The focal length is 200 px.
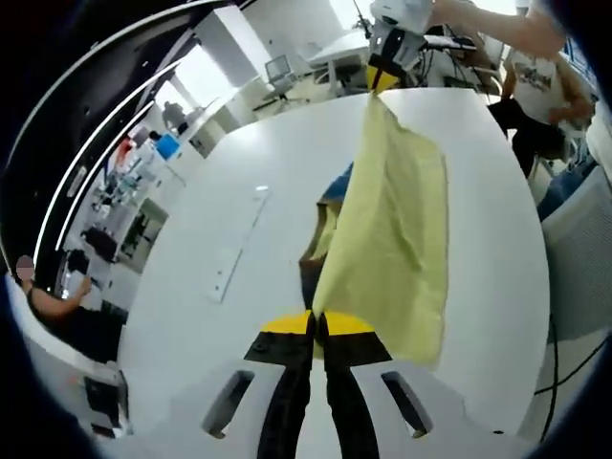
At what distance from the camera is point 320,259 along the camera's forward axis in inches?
12.58

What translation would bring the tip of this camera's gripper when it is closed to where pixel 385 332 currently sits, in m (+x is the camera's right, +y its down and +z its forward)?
(0.082, 0.068, 0.070)

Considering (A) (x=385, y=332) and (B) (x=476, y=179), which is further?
(B) (x=476, y=179)

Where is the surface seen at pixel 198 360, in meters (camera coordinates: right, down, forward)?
(-0.244, 0.281, 0.303)

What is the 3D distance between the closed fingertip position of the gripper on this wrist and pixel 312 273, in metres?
0.189

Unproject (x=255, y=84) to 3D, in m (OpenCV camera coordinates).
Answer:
(-0.982, -2.347, 2.678)

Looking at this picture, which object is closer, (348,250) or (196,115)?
(348,250)

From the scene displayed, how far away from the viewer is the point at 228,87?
11.827 feet

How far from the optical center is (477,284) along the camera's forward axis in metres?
0.195

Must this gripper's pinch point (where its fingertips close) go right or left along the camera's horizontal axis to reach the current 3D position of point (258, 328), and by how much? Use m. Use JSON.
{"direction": "left", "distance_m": 0.091}

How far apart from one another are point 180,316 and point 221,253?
0.208 metres

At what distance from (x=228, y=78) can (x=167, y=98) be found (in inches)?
99.49

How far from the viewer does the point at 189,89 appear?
3.732 meters

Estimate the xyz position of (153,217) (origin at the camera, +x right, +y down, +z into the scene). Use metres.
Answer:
(-2.276, -0.116, 2.194)

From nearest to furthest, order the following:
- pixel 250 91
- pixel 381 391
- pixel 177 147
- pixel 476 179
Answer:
1. pixel 381 391
2. pixel 476 179
3. pixel 177 147
4. pixel 250 91

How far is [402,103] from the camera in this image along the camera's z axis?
47.8 cm

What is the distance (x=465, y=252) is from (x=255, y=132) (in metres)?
0.848

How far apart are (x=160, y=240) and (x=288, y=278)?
0.702 metres

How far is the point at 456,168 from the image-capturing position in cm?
29.8

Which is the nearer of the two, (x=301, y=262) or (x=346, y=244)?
(x=346, y=244)

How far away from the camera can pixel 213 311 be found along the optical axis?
0.357 metres

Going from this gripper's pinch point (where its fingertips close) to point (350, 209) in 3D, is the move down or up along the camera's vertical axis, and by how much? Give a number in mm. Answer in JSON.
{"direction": "up", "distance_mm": 64}

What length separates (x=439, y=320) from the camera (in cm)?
19.6

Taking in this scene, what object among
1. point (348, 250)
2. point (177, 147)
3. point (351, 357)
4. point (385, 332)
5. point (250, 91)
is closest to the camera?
point (351, 357)

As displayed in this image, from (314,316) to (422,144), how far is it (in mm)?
376

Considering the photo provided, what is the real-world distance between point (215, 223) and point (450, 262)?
0.552m

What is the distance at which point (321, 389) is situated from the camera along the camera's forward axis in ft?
0.681
